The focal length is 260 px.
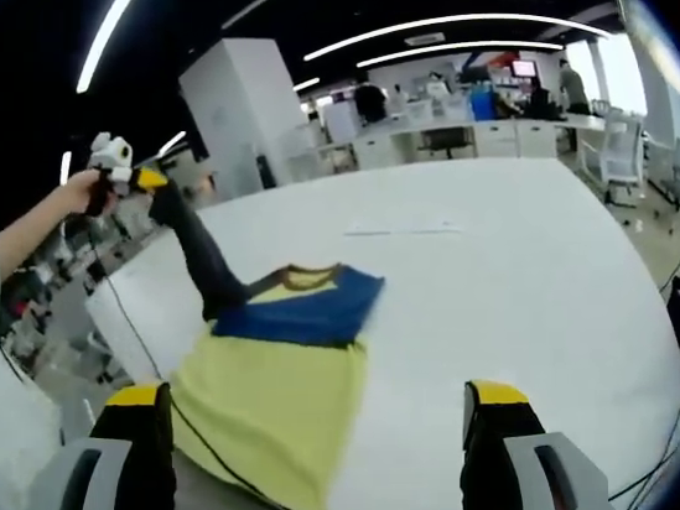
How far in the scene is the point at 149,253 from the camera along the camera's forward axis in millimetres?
1359

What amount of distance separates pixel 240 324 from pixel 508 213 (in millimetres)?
645

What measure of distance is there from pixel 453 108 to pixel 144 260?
106.28 inches

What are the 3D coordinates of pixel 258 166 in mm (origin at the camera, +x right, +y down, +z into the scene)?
(-904, -1014, 2759)

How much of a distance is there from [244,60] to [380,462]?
3.599 metres

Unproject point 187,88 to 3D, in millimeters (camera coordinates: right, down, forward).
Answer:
(-2015, -2362, 2642)

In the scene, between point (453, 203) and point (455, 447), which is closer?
point (455, 447)

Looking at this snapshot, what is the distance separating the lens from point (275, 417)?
0.284 metres

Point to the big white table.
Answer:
[507,293]

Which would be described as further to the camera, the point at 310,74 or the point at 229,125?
the point at 310,74

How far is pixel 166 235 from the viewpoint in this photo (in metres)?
1.577

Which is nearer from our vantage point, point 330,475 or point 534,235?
point 330,475

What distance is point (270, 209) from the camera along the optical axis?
3.635ft

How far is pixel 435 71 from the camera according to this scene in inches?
203.85

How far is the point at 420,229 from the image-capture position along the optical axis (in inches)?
23.17

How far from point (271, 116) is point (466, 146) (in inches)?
92.83

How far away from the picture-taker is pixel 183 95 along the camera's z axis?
2.731m

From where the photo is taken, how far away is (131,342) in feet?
1.749
